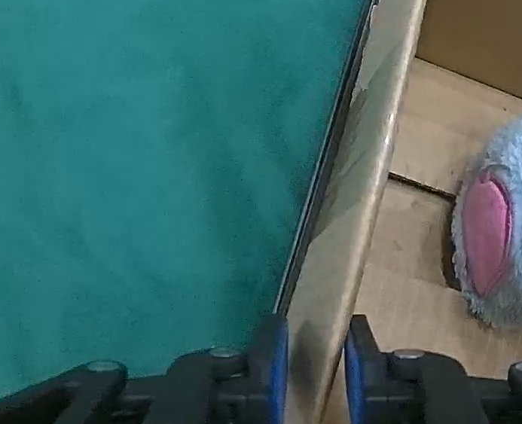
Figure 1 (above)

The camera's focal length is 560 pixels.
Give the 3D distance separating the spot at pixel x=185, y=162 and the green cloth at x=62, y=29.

About 10.3 centimeters, straight-line.

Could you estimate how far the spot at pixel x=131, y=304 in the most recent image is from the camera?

That's 23.5 centimeters.

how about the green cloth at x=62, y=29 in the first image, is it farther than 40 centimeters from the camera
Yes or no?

no

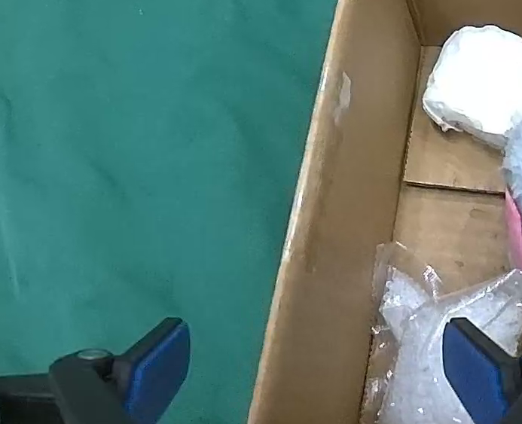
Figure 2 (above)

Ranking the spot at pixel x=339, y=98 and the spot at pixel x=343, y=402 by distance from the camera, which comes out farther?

The spot at pixel x=343, y=402, by depth.

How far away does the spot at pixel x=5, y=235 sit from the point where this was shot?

34.3 centimeters or so.

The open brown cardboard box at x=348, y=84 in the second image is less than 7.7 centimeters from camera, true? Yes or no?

no

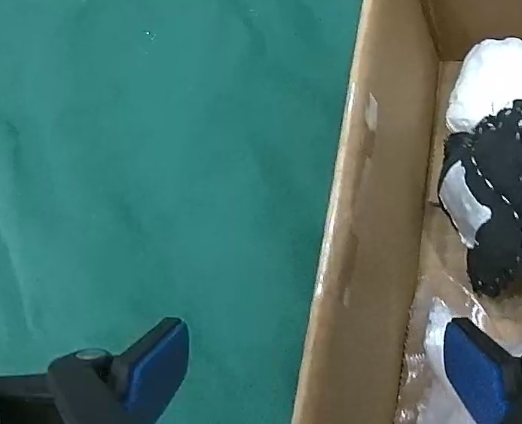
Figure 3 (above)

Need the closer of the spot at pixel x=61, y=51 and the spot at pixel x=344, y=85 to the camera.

That would be the spot at pixel x=344, y=85.

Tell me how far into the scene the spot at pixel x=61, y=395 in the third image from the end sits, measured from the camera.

About 8.8 centimeters.

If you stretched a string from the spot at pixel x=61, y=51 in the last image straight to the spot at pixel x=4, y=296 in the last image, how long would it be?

Close to 17.5 centimeters.

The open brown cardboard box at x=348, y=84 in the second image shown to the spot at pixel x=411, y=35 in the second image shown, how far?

Estimated: 7.9 centimeters.

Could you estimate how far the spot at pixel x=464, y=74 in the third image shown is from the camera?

Close to 19.9 centimeters.

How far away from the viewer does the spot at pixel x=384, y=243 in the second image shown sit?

Depth: 20.9 centimeters.

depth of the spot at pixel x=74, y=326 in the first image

Maybe 23.0 centimeters.

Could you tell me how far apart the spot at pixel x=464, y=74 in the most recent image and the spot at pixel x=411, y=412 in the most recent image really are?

Around 13.0 centimeters, point to point.

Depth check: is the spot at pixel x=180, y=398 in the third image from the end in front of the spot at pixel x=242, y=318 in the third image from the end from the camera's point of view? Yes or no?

yes

